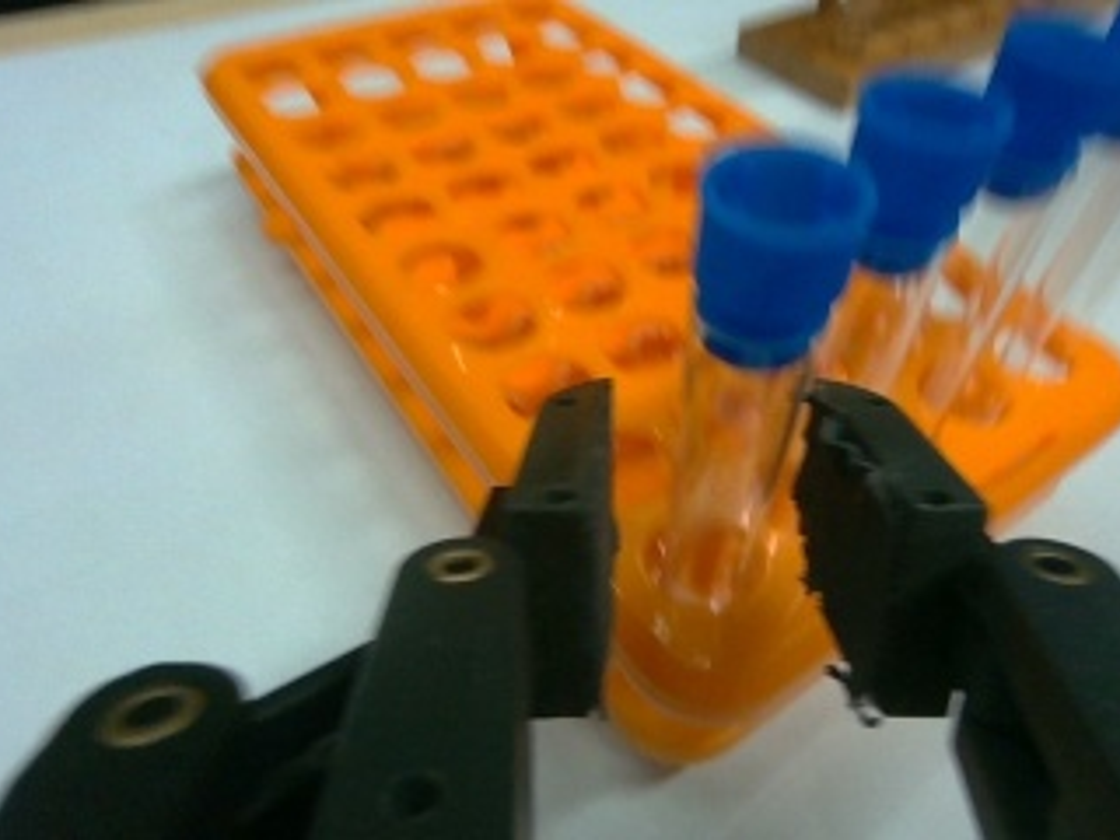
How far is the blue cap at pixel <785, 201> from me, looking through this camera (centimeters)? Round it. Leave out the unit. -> 6
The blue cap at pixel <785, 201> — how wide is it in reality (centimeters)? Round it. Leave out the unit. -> 1
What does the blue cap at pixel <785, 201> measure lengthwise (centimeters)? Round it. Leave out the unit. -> 2
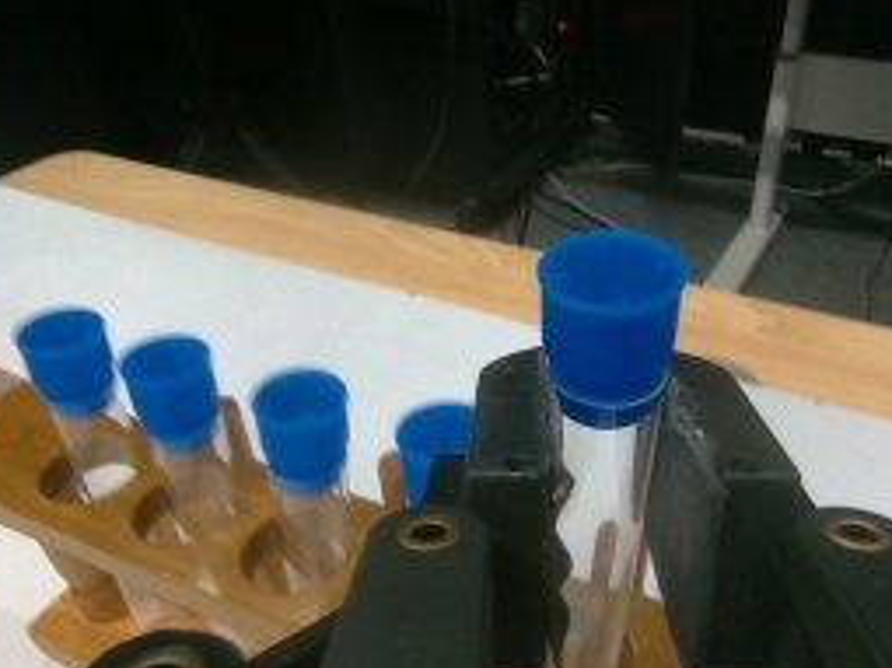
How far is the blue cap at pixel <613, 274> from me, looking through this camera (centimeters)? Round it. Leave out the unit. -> 7
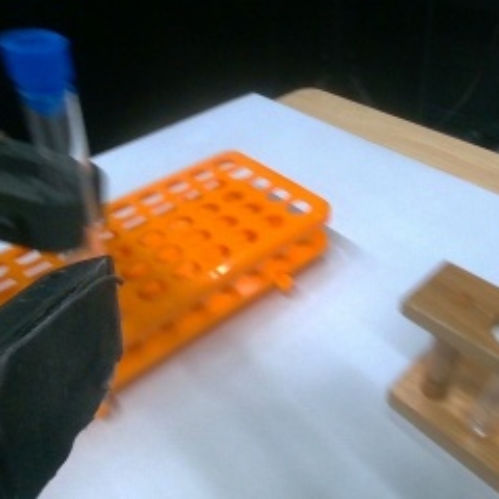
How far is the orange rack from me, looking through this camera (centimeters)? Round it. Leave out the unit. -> 30
